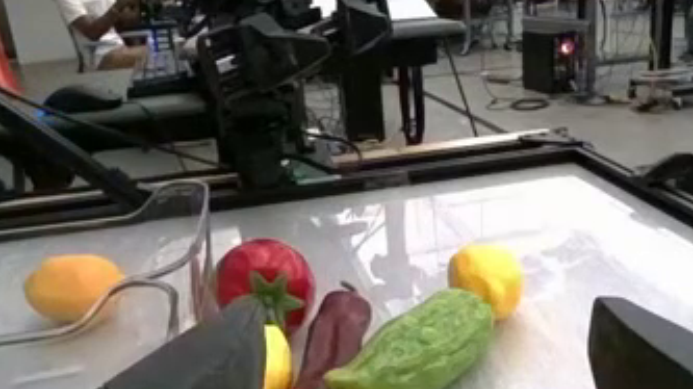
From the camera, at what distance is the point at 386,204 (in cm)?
68.9

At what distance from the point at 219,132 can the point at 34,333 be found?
318 millimetres

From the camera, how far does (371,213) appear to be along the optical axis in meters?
0.674

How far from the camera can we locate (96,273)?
0.464 meters

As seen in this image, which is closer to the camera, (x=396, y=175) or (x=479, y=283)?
(x=479, y=283)

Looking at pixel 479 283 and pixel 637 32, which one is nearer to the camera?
pixel 479 283

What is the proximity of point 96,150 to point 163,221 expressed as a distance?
0.262 metres

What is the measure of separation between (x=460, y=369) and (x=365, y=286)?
0.175 metres

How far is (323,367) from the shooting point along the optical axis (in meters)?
0.365

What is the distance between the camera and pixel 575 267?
0.522m

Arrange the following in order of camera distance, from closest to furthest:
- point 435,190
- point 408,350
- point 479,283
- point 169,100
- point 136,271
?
point 408,350
point 479,283
point 136,271
point 435,190
point 169,100

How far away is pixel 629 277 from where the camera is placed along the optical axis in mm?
494

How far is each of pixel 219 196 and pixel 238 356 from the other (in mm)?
633

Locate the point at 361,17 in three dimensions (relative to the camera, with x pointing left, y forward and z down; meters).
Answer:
(-0.013, 0.604, -0.155)

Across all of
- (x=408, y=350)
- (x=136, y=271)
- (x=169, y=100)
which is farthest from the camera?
(x=169, y=100)

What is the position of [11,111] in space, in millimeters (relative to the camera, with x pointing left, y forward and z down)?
(311, 638, -77)

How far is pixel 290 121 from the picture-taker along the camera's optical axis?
0.712 m

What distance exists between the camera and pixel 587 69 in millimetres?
4437

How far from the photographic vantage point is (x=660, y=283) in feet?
1.585

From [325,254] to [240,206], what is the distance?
163 mm

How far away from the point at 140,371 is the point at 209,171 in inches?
27.60

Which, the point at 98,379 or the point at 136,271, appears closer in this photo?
the point at 98,379

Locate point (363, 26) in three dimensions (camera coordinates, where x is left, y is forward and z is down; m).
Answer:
(-0.015, 0.609, -0.149)
